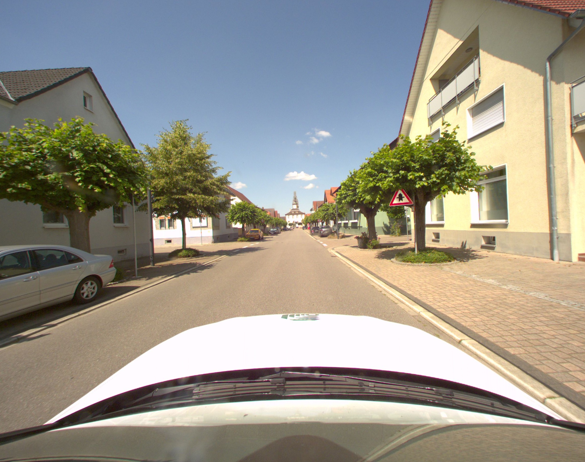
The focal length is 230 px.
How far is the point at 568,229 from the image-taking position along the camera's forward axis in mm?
6493

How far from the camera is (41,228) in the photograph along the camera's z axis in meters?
9.30

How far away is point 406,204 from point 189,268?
9152 millimetres

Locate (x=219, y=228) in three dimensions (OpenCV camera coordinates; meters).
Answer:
(-9.53, -0.38, 30.58)

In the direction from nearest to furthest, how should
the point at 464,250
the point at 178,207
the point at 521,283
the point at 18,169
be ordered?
the point at 521,283
the point at 18,169
the point at 464,250
the point at 178,207

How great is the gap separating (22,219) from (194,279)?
7.07 m

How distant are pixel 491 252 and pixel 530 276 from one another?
3.87 meters

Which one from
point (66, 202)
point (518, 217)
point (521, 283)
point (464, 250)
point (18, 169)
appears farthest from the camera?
point (464, 250)

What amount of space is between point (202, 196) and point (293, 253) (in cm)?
585

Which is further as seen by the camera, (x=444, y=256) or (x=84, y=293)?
(x=444, y=256)

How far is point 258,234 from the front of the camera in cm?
3211

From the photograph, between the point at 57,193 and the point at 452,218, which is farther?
the point at 452,218

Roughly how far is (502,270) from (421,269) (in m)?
1.96

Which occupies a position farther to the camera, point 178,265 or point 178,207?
point 178,207

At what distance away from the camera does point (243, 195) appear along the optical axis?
60.6 metres

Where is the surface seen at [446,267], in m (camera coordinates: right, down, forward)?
(4.90, 1.14, 7.29)

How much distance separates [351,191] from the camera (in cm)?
1307

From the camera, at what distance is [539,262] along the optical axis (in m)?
6.63

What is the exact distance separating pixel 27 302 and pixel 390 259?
33.8ft

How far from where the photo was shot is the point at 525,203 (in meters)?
7.65

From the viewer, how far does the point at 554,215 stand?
6.71m

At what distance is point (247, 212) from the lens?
27.8 m

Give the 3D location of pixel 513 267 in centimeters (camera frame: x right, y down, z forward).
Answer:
(624, 101, 643)
